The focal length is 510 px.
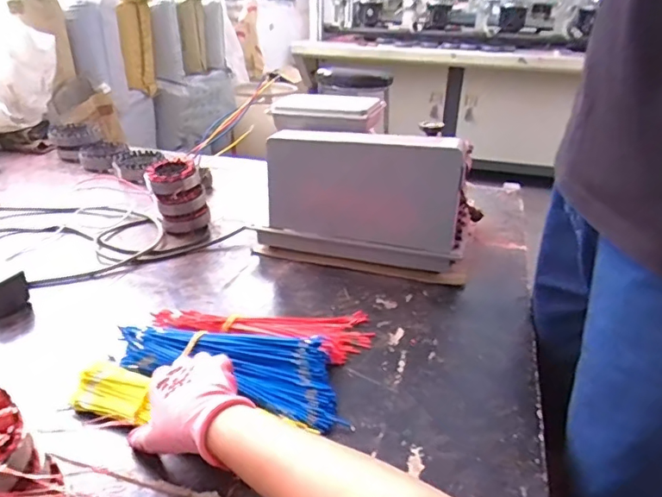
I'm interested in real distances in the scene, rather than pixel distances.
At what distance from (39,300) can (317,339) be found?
41.5 cm

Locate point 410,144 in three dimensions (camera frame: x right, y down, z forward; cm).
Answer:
(11.1, -14.5, 71.9)

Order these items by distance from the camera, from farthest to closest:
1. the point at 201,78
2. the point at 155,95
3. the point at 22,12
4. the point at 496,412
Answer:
the point at 201,78 > the point at 155,95 > the point at 22,12 > the point at 496,412

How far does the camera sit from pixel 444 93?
8.455 ft

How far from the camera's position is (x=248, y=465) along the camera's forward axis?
1.190 ft

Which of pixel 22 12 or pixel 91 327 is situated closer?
pixel 91 327

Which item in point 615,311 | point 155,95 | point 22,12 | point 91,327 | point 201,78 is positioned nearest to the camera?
point 615,311

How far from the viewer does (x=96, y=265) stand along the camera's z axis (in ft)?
2.678

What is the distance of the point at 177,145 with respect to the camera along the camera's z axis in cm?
235.4

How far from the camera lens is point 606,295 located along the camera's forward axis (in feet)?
1.515

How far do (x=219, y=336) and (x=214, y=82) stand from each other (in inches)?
82.62

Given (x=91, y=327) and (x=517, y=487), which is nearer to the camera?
(x=517, y=487)

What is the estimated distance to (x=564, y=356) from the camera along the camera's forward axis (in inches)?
25.12

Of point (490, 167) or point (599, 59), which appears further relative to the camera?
point (490, 167)

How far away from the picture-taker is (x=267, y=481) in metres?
0.352

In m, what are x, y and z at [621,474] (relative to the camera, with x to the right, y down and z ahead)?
(0.263, 0.205, 0.467)

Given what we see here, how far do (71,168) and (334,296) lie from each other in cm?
81.9

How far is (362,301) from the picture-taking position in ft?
2.382

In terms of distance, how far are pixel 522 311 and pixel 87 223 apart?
0.756 m

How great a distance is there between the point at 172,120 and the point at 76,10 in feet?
2.168

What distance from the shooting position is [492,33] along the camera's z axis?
2450 mm

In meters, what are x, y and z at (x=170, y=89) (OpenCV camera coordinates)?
(-0.683, -0.676, 2.188)

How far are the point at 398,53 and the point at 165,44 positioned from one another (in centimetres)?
103.0
